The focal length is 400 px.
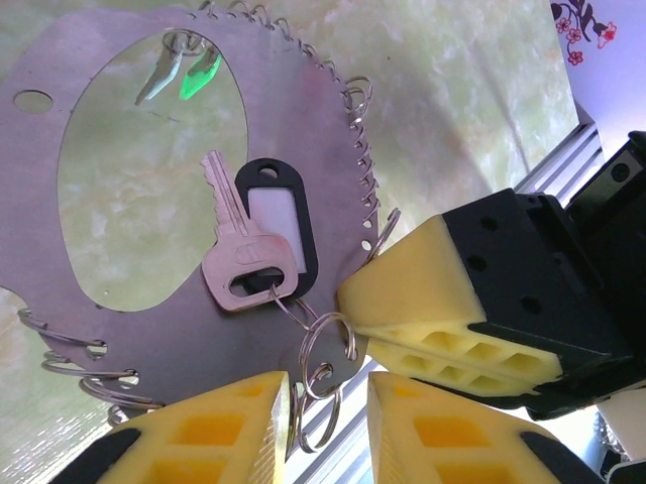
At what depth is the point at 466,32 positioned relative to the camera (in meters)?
0.43

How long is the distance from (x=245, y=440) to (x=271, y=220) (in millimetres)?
66

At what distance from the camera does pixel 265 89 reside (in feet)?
0.44

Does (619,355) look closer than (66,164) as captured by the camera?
Yes

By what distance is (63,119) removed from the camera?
0.328ft

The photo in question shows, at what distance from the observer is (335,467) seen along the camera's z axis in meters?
0.33

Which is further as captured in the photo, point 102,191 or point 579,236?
point 102,191

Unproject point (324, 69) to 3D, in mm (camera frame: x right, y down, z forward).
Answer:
(1, -66, 150)

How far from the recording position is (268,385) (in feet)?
0.27

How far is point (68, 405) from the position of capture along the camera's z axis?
0.22 meters

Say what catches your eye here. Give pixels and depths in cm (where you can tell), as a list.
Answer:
- split ring (315, 398)
- black tag (309, 240): 12.1 cm
- keyring (250, 258)
- green key (200, 76)

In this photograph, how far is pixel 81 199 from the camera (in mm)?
223

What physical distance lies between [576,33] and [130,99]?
24.87 inches

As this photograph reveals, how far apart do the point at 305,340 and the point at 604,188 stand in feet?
0.36

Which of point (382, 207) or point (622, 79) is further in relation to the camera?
point (622, 79)

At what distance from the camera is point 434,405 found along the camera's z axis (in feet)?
0.24

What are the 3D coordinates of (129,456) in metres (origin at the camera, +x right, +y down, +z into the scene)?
(-0.029, 0.032, 0.058)

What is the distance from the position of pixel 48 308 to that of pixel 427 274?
9.4cm
